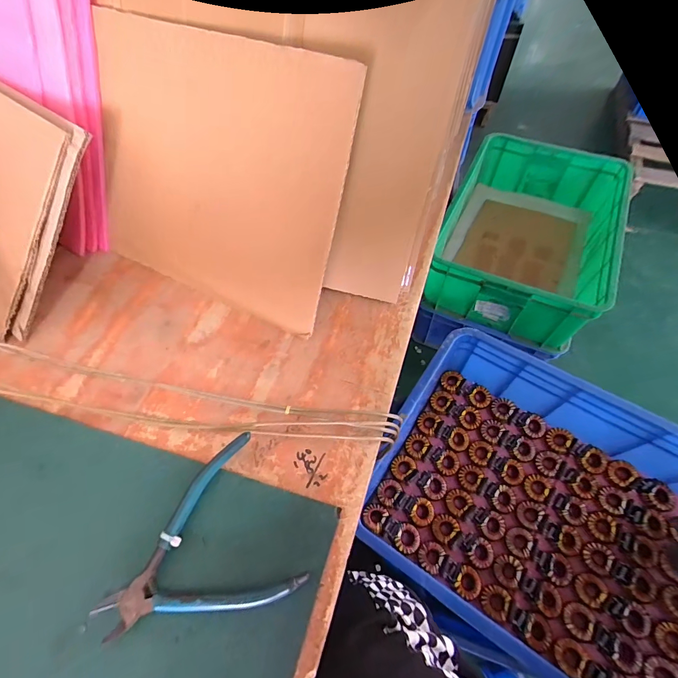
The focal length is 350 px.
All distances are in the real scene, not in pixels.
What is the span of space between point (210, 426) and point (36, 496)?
150 millimetres

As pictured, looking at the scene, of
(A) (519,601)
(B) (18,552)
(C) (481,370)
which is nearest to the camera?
(B) (18,552)

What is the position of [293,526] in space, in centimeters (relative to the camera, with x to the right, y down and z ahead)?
(-3.6, 14.9, 28.1)

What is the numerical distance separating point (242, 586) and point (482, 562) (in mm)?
485

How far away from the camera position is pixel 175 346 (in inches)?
14.84

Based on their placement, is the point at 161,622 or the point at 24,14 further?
the point at 24,14

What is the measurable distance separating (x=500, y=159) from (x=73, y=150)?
3.821ft

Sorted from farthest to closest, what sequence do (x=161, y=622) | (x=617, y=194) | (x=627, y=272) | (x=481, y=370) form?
1. (x=627, y=272)
2. (x=617, y=194)
3. (x=481, y=370)
4. (x=161, y=622)

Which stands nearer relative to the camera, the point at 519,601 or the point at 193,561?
the point at 193,561

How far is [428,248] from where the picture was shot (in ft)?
1.439

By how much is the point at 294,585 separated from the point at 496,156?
1.274 m

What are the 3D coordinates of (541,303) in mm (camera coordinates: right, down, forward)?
(449, -78, 786)

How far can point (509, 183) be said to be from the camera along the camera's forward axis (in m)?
1.158

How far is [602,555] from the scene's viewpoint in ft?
1.912

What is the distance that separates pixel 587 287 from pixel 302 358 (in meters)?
0.823

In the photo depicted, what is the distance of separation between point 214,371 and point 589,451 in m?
0.687

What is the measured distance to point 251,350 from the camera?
37.0 cm

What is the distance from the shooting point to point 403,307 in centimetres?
39.0

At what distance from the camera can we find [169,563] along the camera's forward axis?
0.267 m

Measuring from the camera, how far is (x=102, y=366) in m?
0.365

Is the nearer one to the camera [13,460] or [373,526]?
[13,460]

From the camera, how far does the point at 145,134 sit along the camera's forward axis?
361 millimetres

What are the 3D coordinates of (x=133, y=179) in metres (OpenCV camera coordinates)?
(-0.226, -0.175, 0.390)
